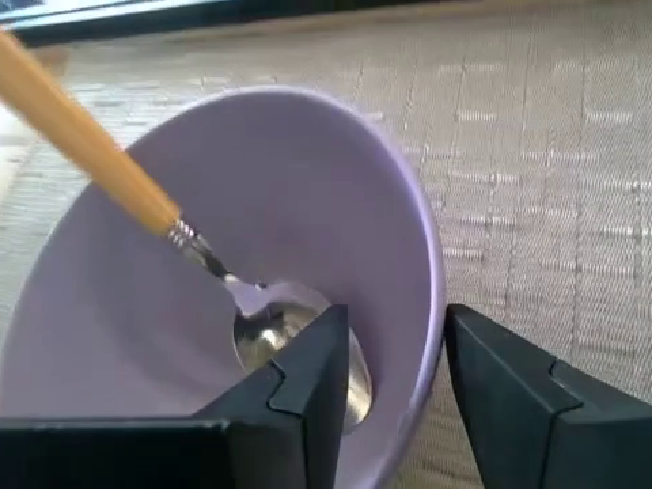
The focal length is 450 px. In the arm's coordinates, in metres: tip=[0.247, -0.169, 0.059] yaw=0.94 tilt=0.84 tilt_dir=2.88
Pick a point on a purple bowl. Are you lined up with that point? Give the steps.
Purple bowl: pixel (258, 190)
Spot straight below the gripper: (456, 363)
Gap right in the picture ≈ -0.055 m
Gap up in the picture ≈ 0.055 m
Picture right, in the arm's axes = (cos(yaw), sin(yaw)) = (cos(0.94), sin(0.94)) = (0.590, 0.808)
Picture up, in the arm's axes = (-sin(yaw), cos(yaw)) = (-0.808, 0.590)
Move = gap right × picture right + gap up × picture up = -0.055 × (0.590, 0.808) + 0.055 × (-0.808, 0.590) = (-0.077, -0.012) m
Target = tip + move = (0.247, -0.169) + (-0.077, -0.012) = (0.170, -0.181) m
Distance to move = √((-0.077)² + (-0.012)²) = 0.078 m
Lined up (within 0.02 m)? 0.078 ≥ 0.02, so no
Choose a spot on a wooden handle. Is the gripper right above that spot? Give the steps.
Wooden handle: pixel (82, 136)
Spot straight below the gripper: (456, 363)
Gap right in the picture ≈ -0.082 m
Gap up in the picture ≈ 0.051 m
Picture right, in the arm's axes = (cos(yaw), sin(yaw)) = (cos(0.94), sin(0.94)) = (0.590, 0.808)
Picture up, in the arm's axes = (-sin(yaw), cos(yaw)) = (-0.808, 0.590)
Move = gap right × picture right + gap up × picture up = -0.082 × (0.590, 0.808) + 0.051 × (-0.808, 0.590) = (-0.090, -0.036) m
Target = tip + move = (0.247, -0.169) + (-0.090, -0.036) = (0.157, -0.205) m
Distance to move = √((-0.090)² + (-0.036)²) = 0.097 m
Lined up (within 0.02 m)? 0.097 ≥ 0.02, so no
